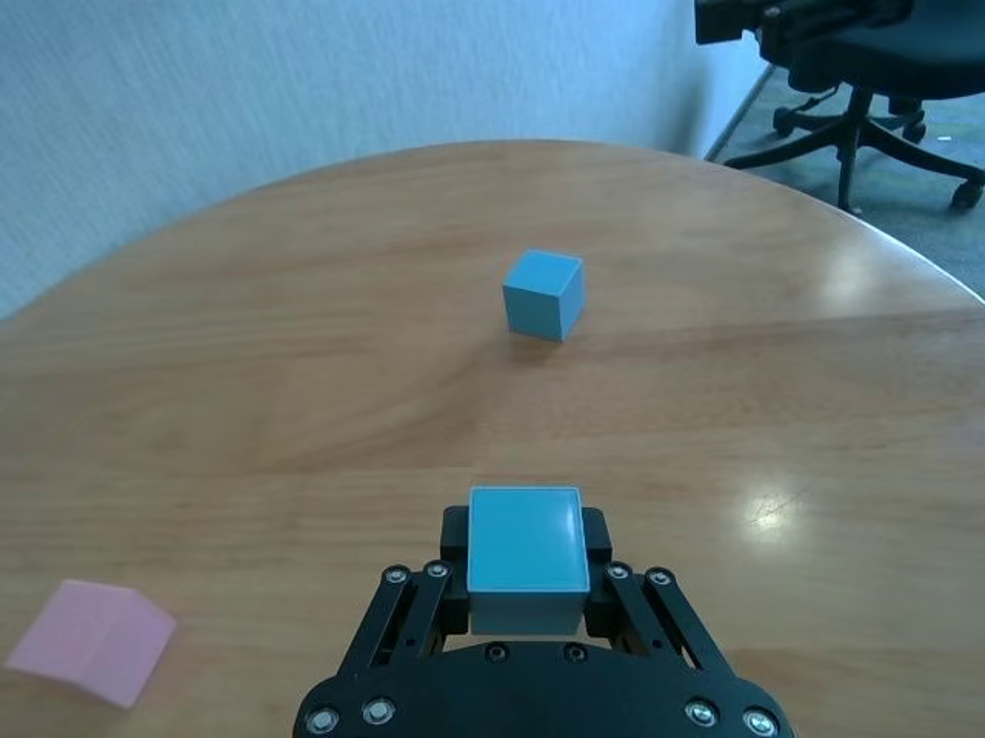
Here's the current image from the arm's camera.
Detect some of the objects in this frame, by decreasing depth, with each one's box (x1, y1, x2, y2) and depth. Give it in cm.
1. black office chair: [725, 0, 985, 211]; 116.4 cm
2. pink cube: [6, 580, 175, 707]; 19.6 cm

